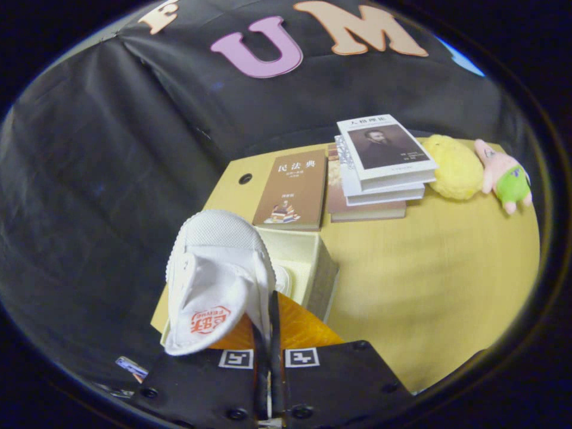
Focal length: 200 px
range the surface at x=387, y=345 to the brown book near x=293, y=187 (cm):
46.0
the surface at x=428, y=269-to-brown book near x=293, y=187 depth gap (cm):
21.3
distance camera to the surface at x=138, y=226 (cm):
54.7
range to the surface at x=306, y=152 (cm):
58.4
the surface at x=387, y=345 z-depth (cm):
22.7
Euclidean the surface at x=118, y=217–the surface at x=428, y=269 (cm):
86.5
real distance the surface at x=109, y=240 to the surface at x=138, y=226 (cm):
13.1
